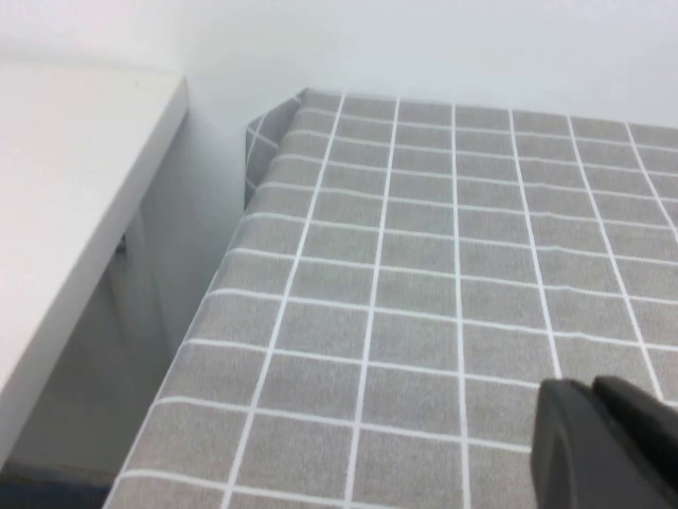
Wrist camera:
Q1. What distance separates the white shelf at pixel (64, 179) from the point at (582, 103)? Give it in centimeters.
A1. About 41.3 centimeters, straight-line.

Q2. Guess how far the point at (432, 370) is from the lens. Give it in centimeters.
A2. Maybe 31.9 centimeters.

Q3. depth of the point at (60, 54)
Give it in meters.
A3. About 0.582 meters.

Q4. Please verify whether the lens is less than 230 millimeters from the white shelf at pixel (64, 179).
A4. No.

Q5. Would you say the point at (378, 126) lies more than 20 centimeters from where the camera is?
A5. Yes.

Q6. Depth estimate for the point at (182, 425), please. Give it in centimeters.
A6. 28.5 centimeters from the camera.

